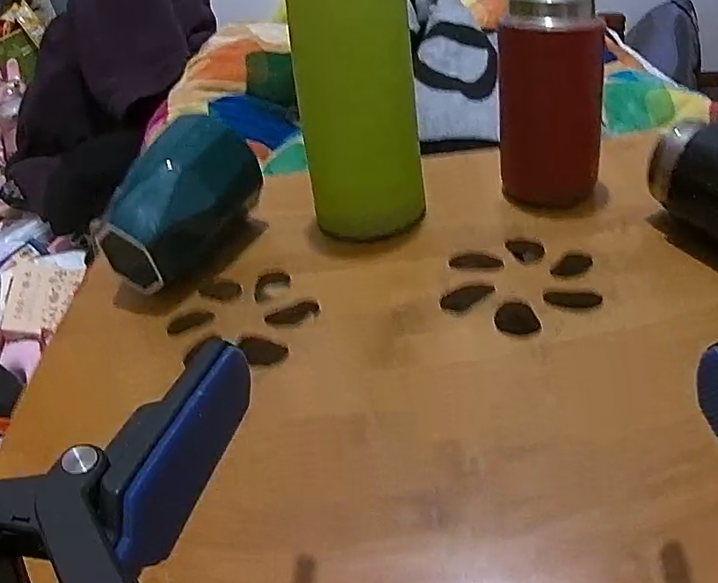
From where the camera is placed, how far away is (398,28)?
0.794 feet

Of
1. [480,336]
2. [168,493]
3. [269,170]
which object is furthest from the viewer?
[269,170]

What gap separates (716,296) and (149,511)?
241 mm

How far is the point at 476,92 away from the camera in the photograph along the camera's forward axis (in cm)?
52.2

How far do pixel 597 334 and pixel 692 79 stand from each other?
5.838 ft

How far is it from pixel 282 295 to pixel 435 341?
0.083 meters

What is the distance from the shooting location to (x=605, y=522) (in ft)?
0.482

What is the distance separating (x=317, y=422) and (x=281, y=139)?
51.3cm

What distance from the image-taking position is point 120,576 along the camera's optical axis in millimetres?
59

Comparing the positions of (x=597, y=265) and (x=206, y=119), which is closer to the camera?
(x=597, y=265)

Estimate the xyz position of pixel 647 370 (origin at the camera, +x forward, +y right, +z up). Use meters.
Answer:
(0.190, 0.111, -0.035)

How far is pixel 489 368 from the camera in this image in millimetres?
210

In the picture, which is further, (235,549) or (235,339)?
(235,339)

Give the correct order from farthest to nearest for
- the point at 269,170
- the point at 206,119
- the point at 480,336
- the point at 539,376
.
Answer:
the point at 269,170 > the point at 206,119 > the point at 480,336 > the point at 539,376

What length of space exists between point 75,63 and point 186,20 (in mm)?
230

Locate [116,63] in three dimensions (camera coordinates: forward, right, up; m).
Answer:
(0.804, -0.436, 0.360)

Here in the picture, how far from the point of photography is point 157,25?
0.821 m

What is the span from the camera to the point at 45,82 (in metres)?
0.814

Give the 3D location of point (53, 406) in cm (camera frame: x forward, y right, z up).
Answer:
(22.2, -14.6, -5.9)

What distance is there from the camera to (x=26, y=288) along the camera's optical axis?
1.977 feet

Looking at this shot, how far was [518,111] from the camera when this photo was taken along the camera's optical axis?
271mm

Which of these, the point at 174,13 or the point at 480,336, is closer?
the point at 480,336

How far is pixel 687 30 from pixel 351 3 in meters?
1.759
